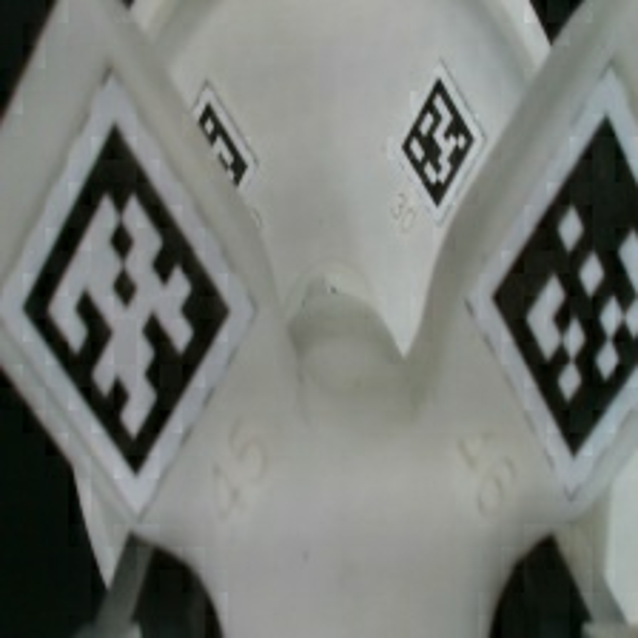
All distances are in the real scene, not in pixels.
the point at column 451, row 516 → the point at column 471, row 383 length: 0.013 m
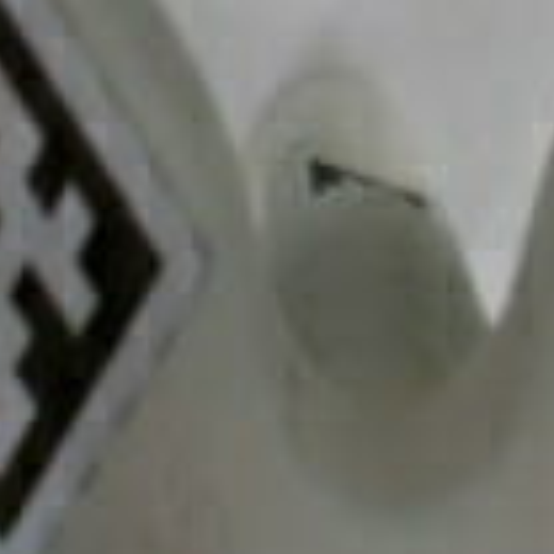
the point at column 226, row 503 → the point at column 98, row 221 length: 0.016 m
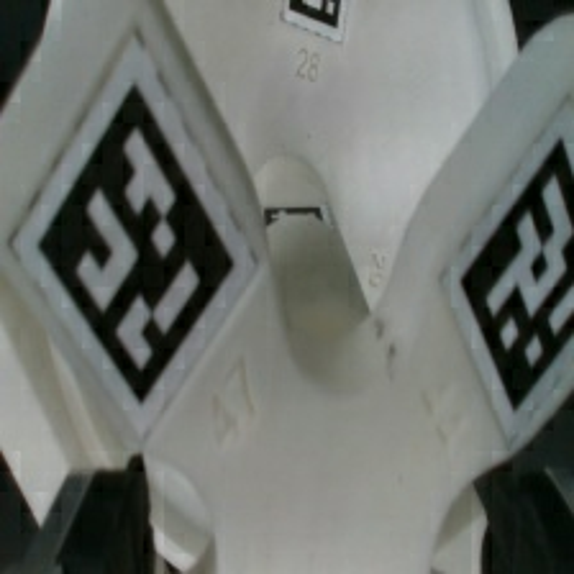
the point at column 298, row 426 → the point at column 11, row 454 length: 0.150 m
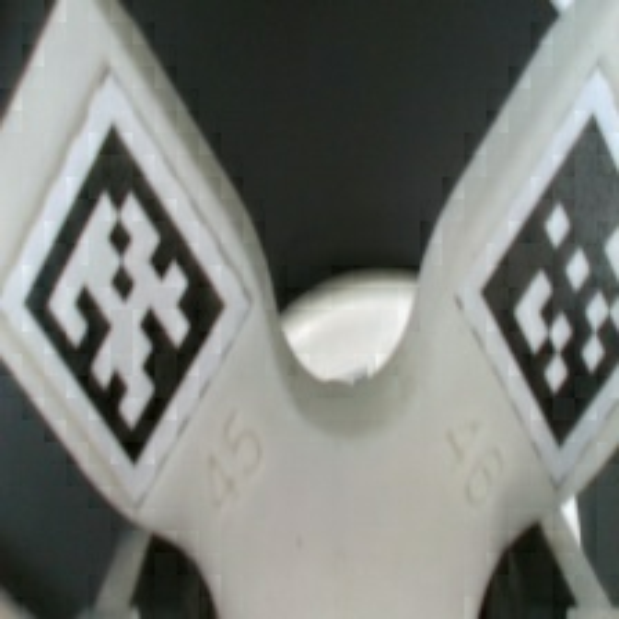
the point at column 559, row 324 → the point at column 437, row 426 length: 0.019 m
